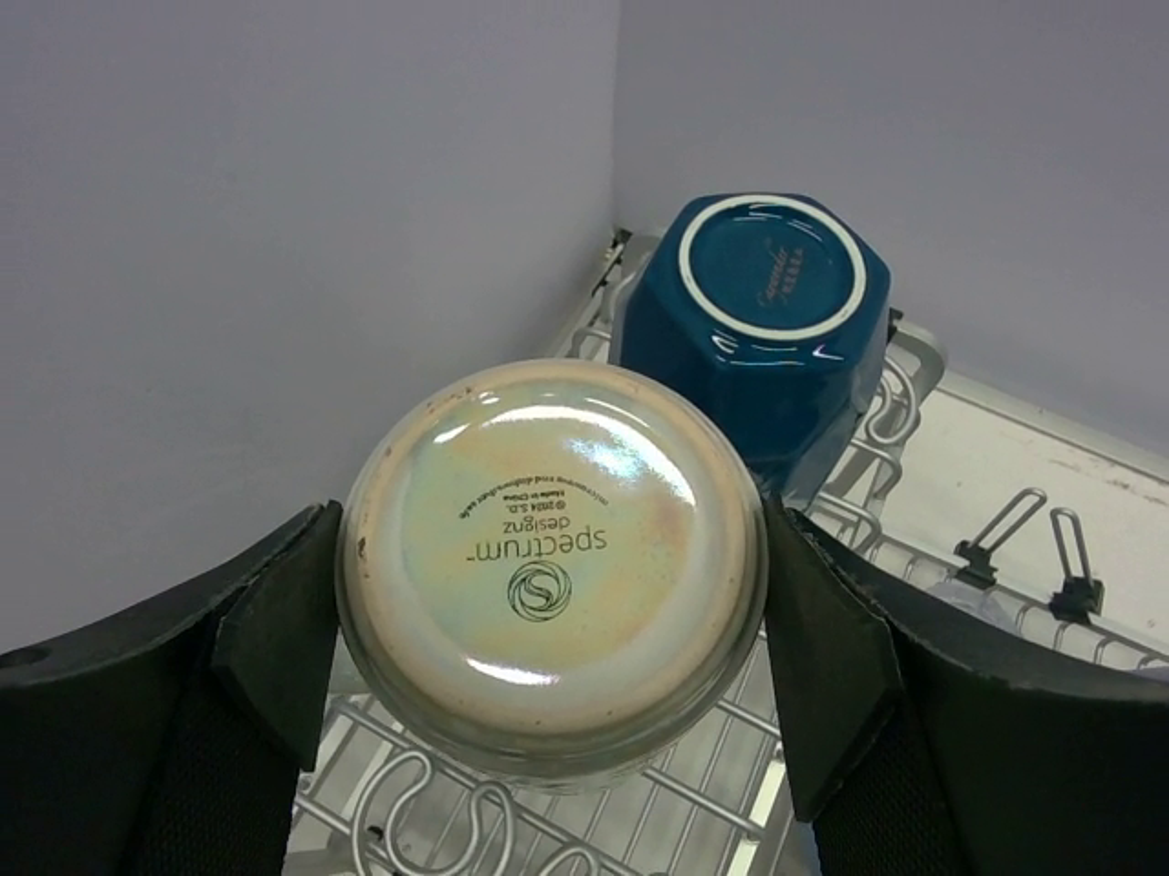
If a robot misplaced the dark blue mug seen at [757, 309] onto the white speckled mug seen at [554, 561]'s location, which direction in the image fixes it, right or left?
Options: right | left
right
Suppose a bug flipped the camera feed horizontally. Would the white speckled mug seen at [554, 561] then show up to the left or right of the dark blue mug seen at [757, 309]?
Options: right | left
right
Someone directly behind the camera, looking where it looks, wants to face the dish rack seen at [384, 807]. Should they turn right or left?
Options: left | right
left
